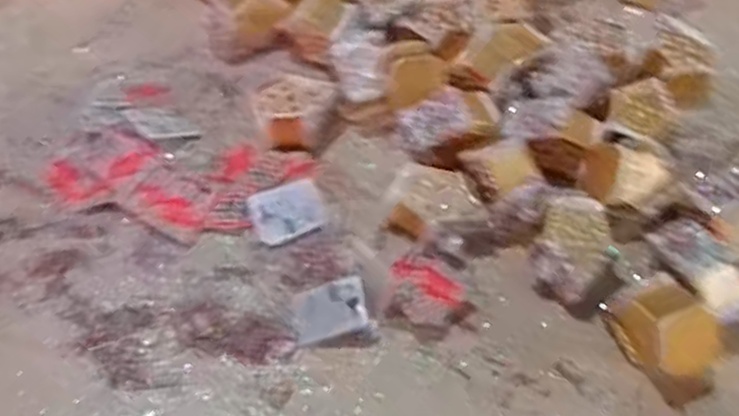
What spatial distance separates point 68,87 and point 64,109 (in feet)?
0.086

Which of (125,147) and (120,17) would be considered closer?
(125,147)

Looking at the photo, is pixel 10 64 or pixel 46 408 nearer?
pixel 46 408

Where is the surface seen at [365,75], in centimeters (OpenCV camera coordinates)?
(-0.3, -11.9, 65.2)

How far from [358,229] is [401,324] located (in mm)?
95

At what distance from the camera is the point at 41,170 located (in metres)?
0.663

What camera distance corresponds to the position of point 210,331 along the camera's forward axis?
58.0cm

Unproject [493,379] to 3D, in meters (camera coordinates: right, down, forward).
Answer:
(0.097, 0.134, 0.562)

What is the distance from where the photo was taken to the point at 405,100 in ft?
2.179

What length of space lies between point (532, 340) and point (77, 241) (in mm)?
393

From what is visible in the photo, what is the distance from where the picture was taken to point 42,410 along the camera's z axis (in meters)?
0.546

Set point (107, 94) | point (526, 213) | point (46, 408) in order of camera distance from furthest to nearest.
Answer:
1. point (107, 94)
2. point (526, 213)
3. point (46, 408)

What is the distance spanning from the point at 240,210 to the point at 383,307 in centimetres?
15.7

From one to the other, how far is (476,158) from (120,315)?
322 millimetres

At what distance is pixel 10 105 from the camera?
711mm

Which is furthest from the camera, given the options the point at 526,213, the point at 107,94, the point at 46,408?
the point at 107,94

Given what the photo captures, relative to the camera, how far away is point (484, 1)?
2.362 feet

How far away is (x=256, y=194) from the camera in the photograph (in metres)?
0.636

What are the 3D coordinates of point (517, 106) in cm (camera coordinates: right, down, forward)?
(13.2, -9.1, 64.8)

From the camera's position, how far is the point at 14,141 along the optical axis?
27.00 inches

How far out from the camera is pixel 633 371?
56.5 centimetres

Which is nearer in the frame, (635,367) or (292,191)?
(635,367)

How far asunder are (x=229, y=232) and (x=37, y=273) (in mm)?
164
